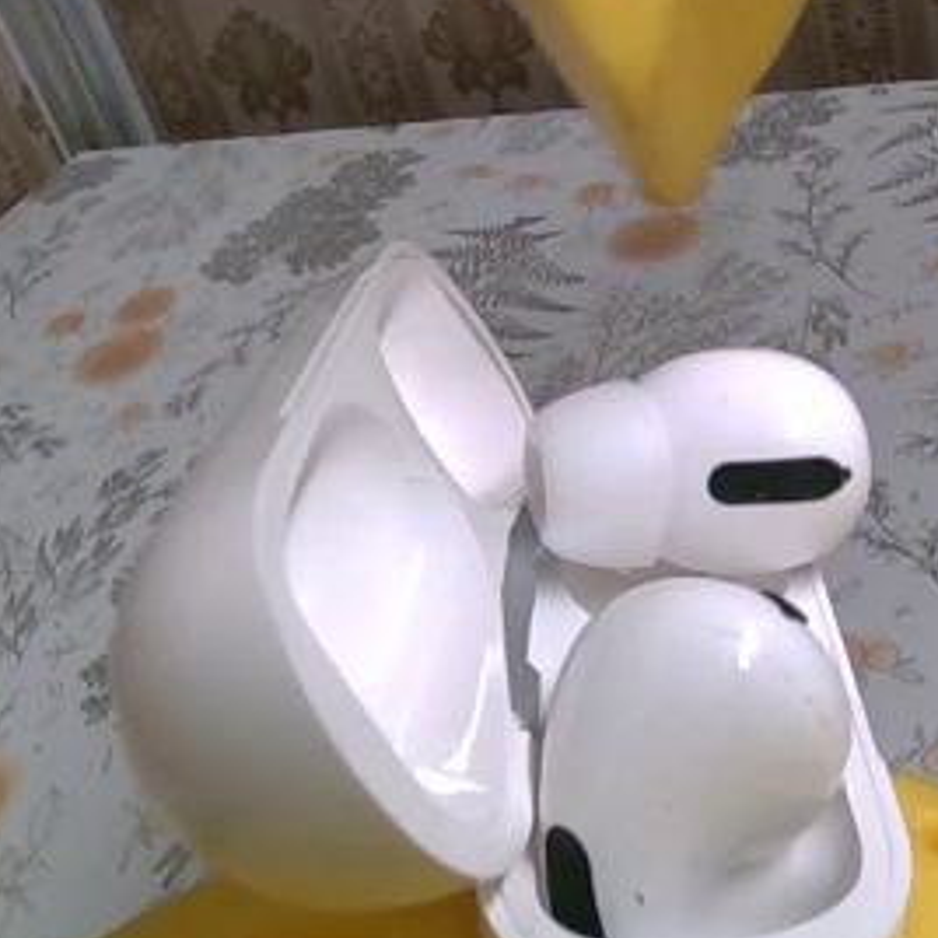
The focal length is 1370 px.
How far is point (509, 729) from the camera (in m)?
0.069
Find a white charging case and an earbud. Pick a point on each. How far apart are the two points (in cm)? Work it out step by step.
White charging case: pixel (313, 687), depth: about 5.4 cm
Earbud: pixel (726, 460), depth: about 8.7 cm
Difference in the image plane: about 1.9 cm
Depth difference = 8.7 - 5.4 = 3.3 cm
Total distance = sqrt(difference in the image plane^2 + depth difference^2) = sqrt(1.9^2 + 3.3^2) = 3.8 cm
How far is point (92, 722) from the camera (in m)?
0.406
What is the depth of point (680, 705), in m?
0.064
